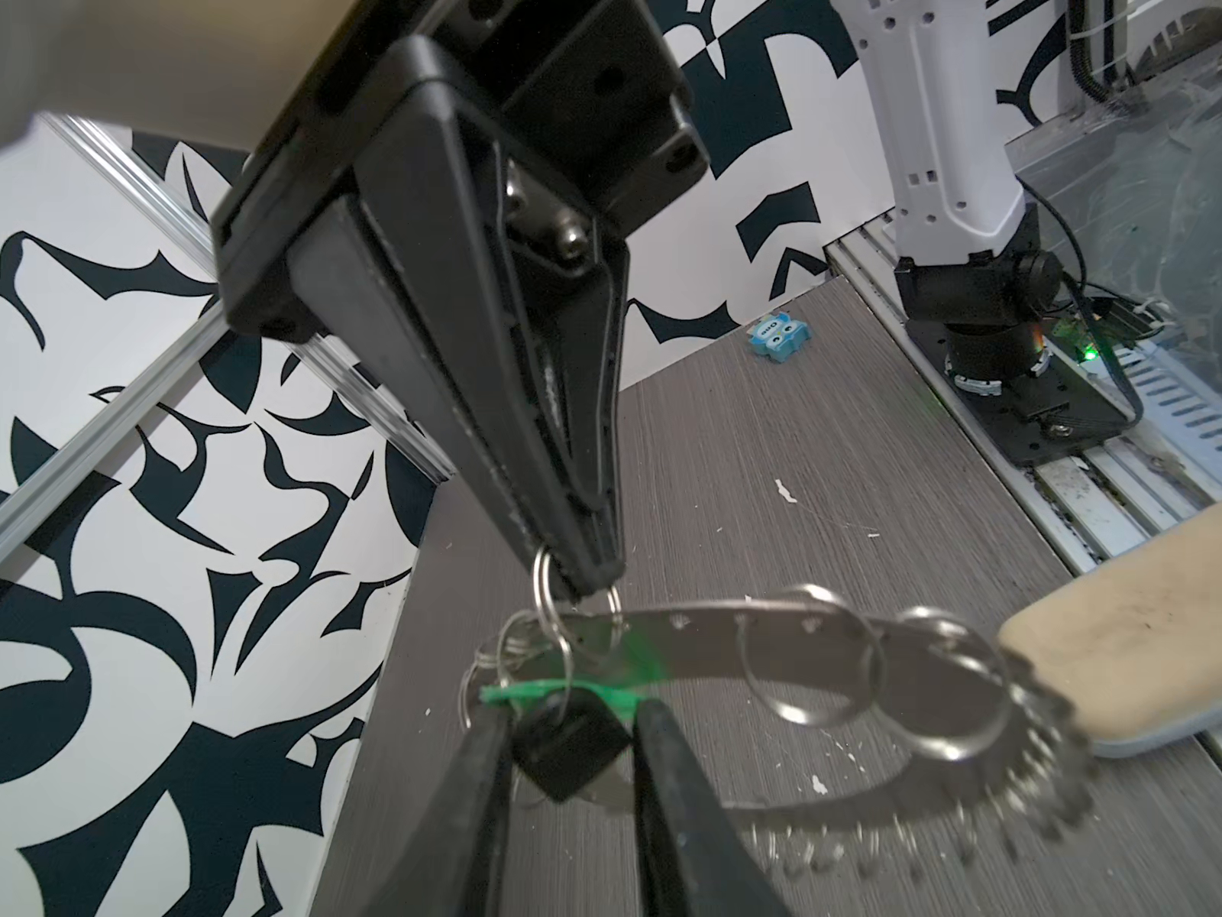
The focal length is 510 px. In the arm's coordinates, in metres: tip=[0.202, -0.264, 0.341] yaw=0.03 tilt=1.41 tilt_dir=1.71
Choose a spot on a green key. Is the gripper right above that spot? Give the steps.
Green key: at (531, 694)
Going straight down, the gripper lands at: (564, 735)
Gap right in the image: about 0.000 m
Gap up in the image: about 0.003 m
Image right, in the arm's axes = (cos(yaw), sin(yaw)) = (cos(0.03), sin(0.03)) = (1.000, 0.030)
Image up, in the arm's axes = (-sin(yaw), cos(yaw)) = (-0.030, 1.000)
Move = gap right * image right + gap up * image up = 0.000 * (1.000, 0.030) + 0.003 * (-0.030, 1.000) = (0.000, 0.003) m
New position = tip + move = (0.202, -0.264) + (0.000, 0.003) = (0.202, -0.261) m
Length of the move = sqrt(0.000^2 + 0.003^2) = 0.003 m
Lined up (within 0.02 m)? 0.003 < 0.02, so yes
